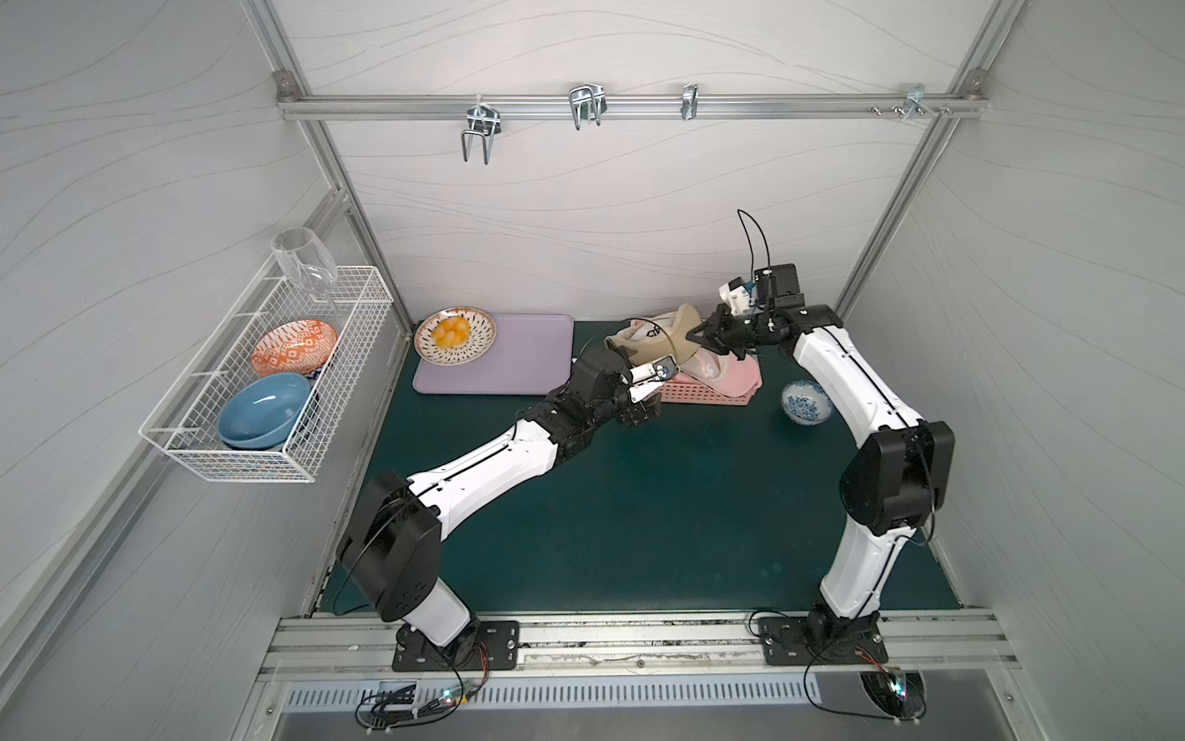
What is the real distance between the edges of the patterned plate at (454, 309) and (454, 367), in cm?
16.6
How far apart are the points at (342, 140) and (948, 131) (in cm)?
117.1
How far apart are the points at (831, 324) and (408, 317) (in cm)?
104.2
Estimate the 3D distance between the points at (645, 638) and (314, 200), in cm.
101.6
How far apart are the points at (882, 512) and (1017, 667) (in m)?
0.54
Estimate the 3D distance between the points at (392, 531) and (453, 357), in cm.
71.2
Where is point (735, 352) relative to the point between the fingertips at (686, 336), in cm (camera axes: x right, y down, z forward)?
7.6, 3.4, -6.7
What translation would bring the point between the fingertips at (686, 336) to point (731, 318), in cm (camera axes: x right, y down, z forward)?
6.1, -2.4, -9.3
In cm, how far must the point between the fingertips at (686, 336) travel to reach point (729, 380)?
19.8
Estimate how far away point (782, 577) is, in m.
0.83
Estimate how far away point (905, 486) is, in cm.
52.3
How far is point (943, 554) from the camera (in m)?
0.90
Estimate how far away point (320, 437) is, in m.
0.61
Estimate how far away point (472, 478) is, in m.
0.50
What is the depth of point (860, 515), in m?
0.54
